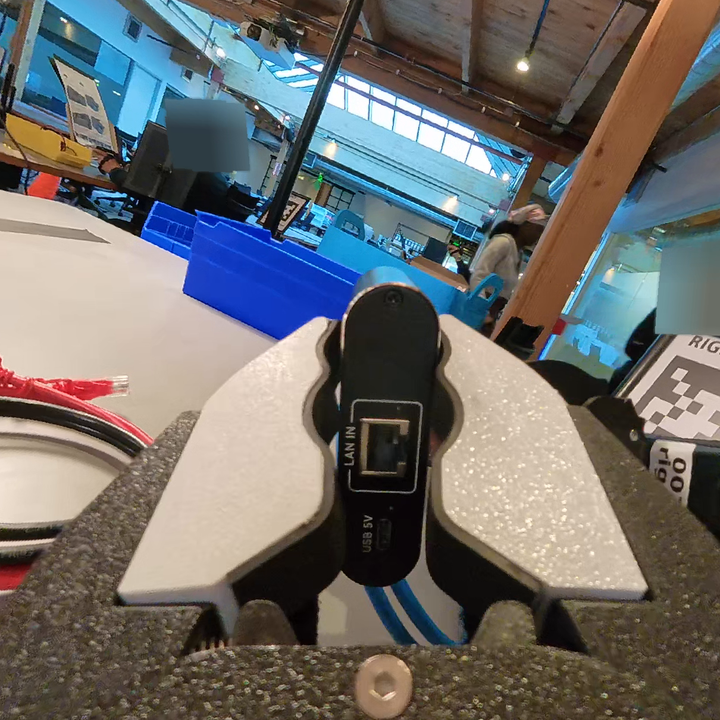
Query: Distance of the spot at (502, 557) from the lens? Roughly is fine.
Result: 65 millimetres.
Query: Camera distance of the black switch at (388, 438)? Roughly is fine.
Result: 114 millimetres.
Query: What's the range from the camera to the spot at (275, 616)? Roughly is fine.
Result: 59 millimetres.
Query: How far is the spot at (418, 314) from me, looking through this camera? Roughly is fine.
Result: 110 millimetres.
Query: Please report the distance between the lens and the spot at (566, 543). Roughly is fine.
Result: 67 millimetres.
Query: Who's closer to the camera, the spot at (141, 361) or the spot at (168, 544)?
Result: The spot at (168, 544).
